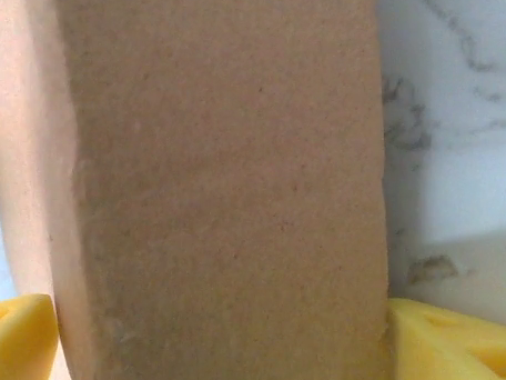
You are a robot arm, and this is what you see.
How far do the arm's fingertips sit from the plain brown cardboard box at <174, 29>? No need to be exact. Use a full sentence.
Distance from the claw tips to the plain brown cardboard box at <174, 29> is estimated at 6 cm.
